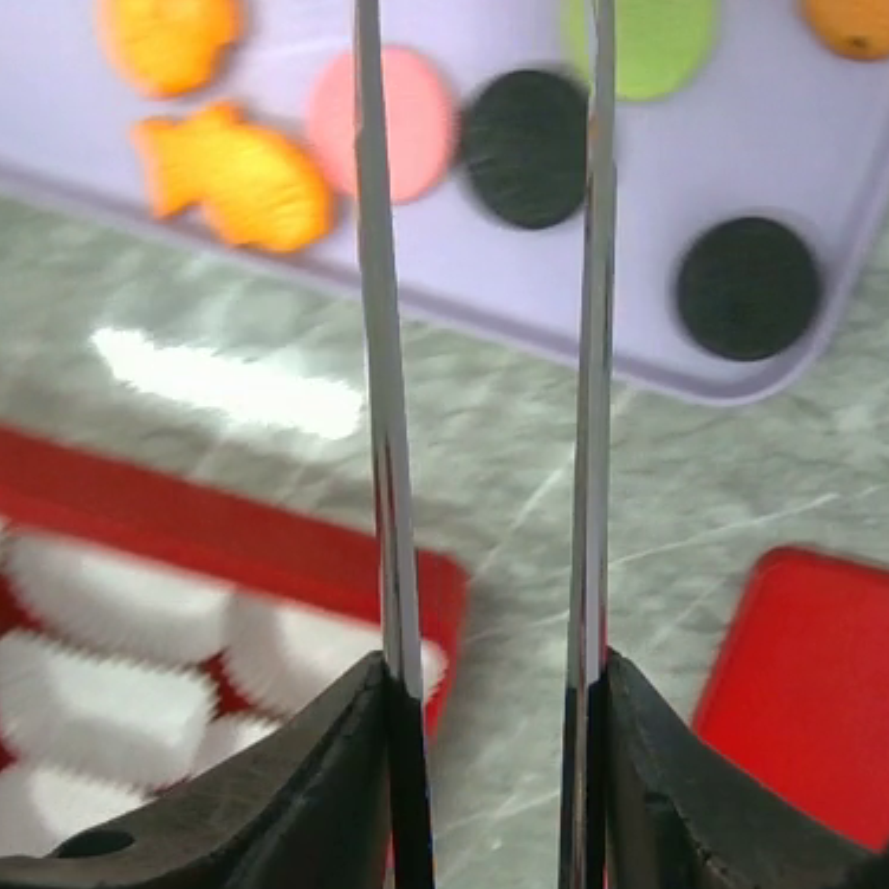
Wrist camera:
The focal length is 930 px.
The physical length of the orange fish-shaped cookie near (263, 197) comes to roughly 6.5cm.
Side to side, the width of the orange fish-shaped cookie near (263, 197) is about 3.3cm.
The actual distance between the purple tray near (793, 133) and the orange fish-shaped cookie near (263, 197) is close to 16.5cm.
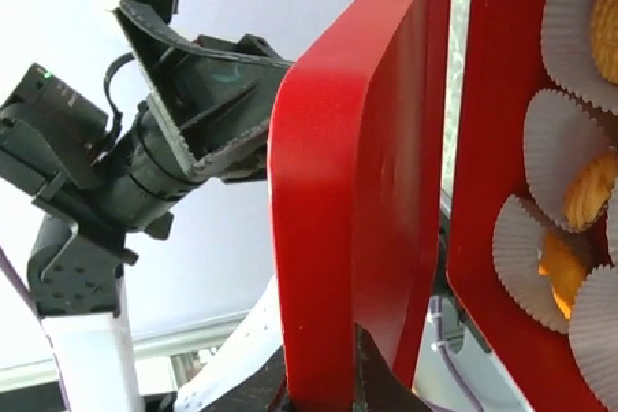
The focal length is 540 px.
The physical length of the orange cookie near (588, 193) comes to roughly 3.8cm.
